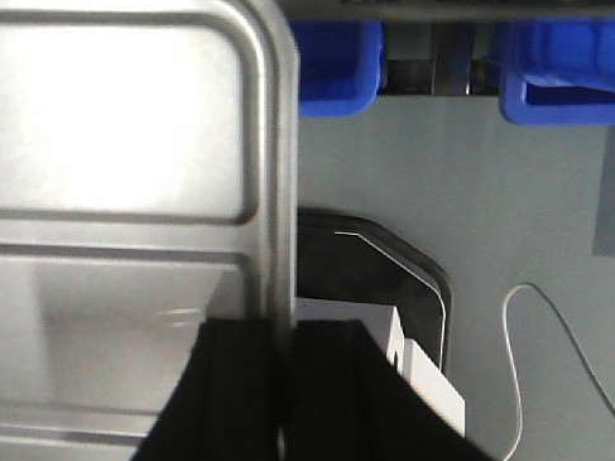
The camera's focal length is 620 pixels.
1. How far away from the viewer does the spot at pixel column 157, row 265 sit? Report lengths in cm. Format: JSON
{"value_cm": 12.5}
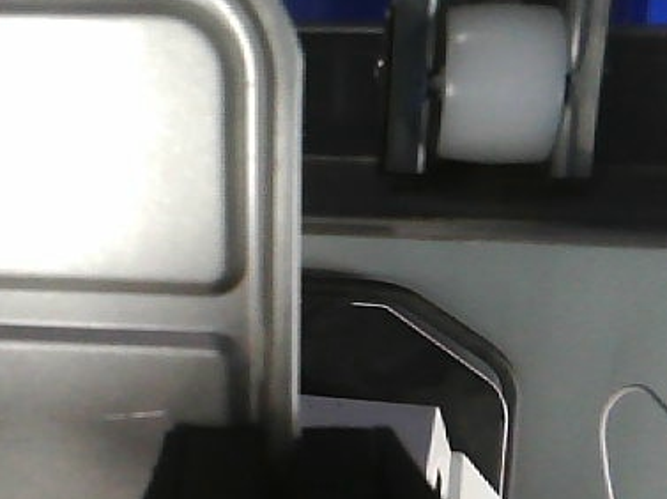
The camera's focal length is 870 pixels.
2. How far away from the viewer does the spot at pixel column 107, row 342 sit? Report lengths in cm. Format: JSON
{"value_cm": 12.6}
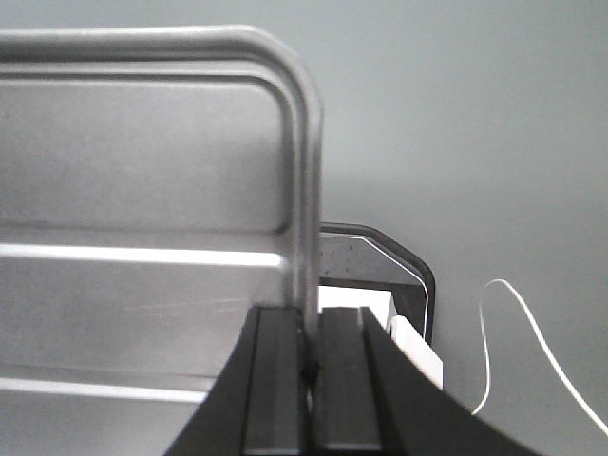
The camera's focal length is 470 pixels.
3. How far away from the viewer does the spot at pixel column 101, row 443 sit? Report lengths in cm. Format: JSON
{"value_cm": 15.1}
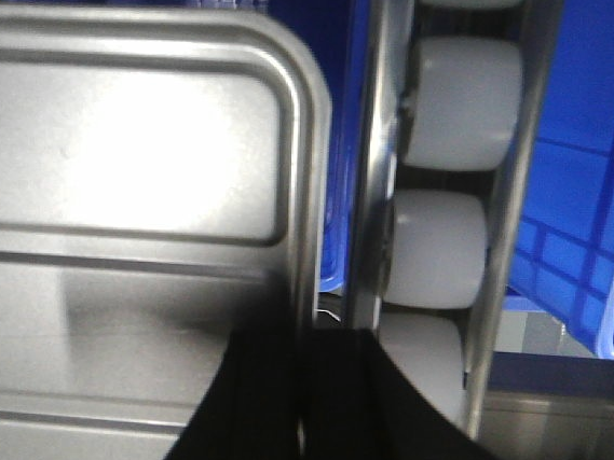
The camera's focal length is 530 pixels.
4. How far away from the viewer does the spot at pixel column 452, row 60 sit? Report lengths in cm. Format: JSON
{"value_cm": 13.1}
